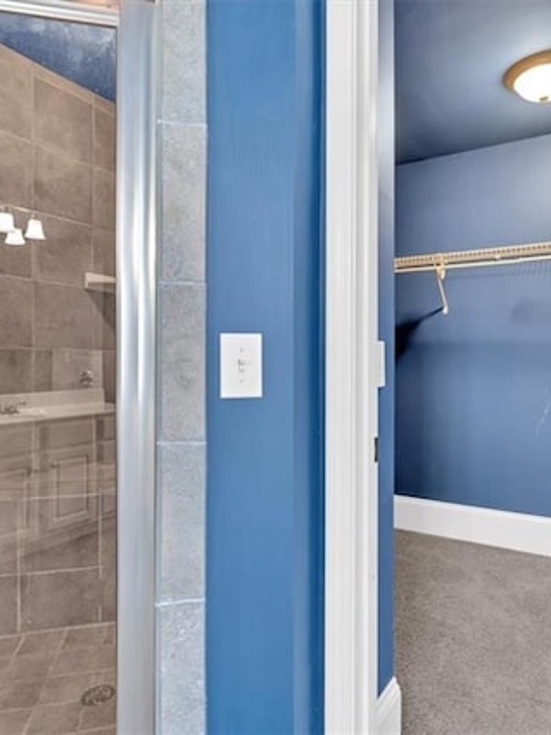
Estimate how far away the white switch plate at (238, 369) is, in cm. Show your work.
Endpoints: (241, 332), (241, 399)
True size ≈ 12.3 cm
Size in the image = 399 − 332 = 67 px
Focal length ≈ 520 px
Distance from the camera = focal length × true size ÷ size in the image = 520 × 12.3 ÷ 67 = 95.5 cm
